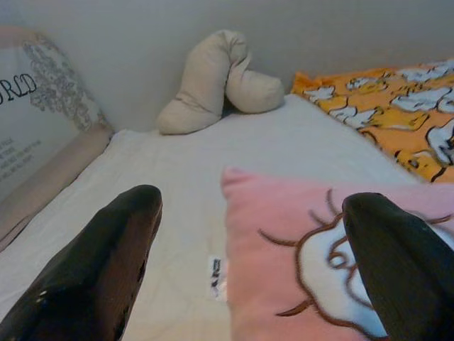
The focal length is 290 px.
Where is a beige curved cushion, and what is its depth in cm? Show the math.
Location: (216, 82)
Edge pixels: (202, 40), (222, 112)
Apparent size = sqrt((222 - 202)^2 + (112 - 40)^2) = 75 px
Actual size: about 27.0 cm
Depth = focal length * actual size / apparent size = 290 * 27.0 / 75 = 104.4 cm
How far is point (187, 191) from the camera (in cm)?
66.5
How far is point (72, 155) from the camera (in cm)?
99.9
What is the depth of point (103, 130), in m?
1.261
